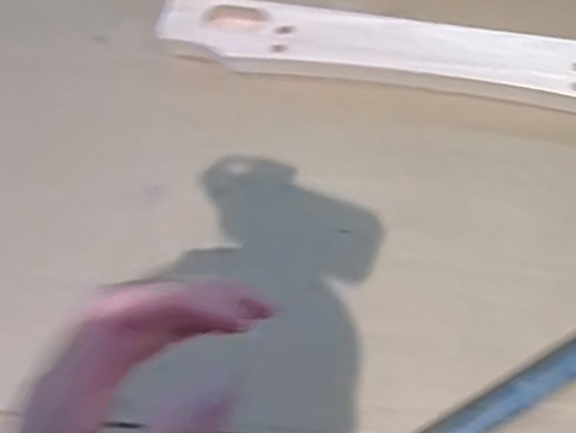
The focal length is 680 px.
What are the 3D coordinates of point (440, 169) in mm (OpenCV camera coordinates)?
(128, -39, 562)

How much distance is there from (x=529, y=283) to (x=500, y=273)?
0.078ft

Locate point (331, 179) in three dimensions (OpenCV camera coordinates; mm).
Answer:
(38, -32, 571)

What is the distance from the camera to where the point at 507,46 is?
1.912ft

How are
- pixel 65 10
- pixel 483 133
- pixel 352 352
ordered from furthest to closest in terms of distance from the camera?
pixel 65 10 > pixel 483 133 > pixel 352 352

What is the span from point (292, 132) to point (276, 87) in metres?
0.048

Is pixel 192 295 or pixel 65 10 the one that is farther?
pixel 65 10

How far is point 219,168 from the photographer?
0.592 meters

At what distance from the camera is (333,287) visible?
20.85 inches

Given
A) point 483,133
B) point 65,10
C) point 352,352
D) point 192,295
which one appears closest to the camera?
point 192,295

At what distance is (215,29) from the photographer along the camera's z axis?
24.81 inches

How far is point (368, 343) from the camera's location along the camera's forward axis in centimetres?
51.6

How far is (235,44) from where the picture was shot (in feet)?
2.040

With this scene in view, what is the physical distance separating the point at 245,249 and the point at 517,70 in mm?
279

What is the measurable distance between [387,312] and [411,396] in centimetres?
6.4

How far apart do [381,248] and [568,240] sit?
153mm

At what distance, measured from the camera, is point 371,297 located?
1.735 ft

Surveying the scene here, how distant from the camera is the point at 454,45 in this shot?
59.0cm

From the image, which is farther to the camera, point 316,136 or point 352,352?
point 316,136

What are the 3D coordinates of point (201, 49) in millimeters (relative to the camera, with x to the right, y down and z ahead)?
(-77, -153, 636)

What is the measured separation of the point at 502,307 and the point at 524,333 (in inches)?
1.00

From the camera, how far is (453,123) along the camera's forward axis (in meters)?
0.569

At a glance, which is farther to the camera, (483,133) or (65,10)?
(65,10)
